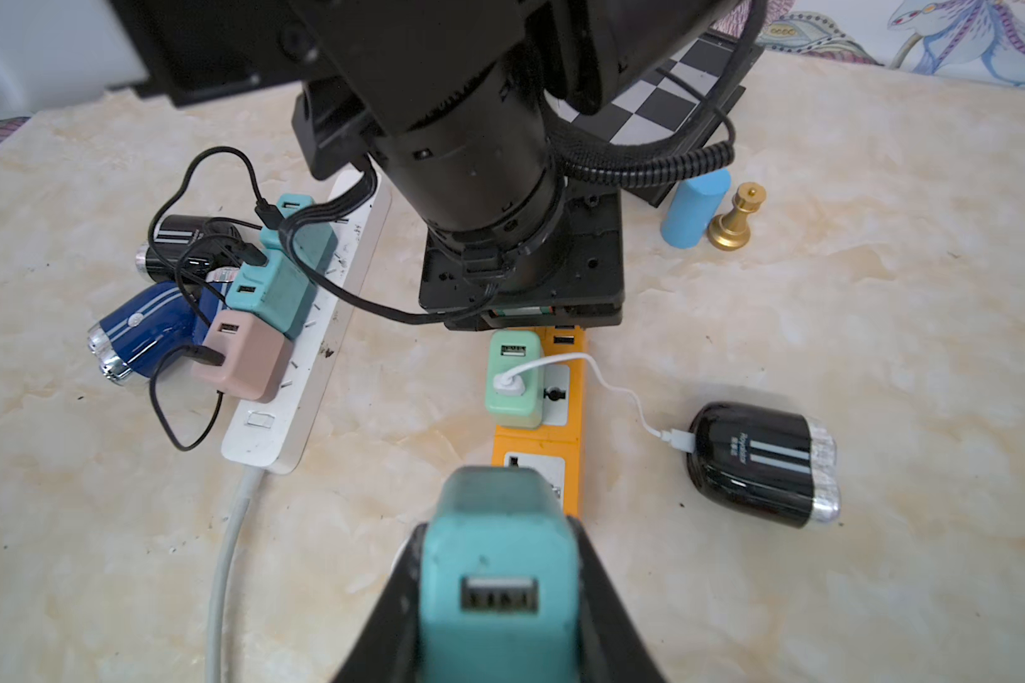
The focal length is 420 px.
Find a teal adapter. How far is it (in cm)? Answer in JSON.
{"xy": [500, 604], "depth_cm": 6.7}
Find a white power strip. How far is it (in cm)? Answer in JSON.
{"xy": [268, 434], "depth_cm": 26.2}
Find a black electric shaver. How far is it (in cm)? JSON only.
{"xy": [751, 466], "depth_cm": 22.6}
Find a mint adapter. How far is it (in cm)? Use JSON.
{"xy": [514, 388], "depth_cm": 21.0}
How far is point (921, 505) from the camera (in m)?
0.238
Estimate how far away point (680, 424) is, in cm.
27.0
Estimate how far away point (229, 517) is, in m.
0.262
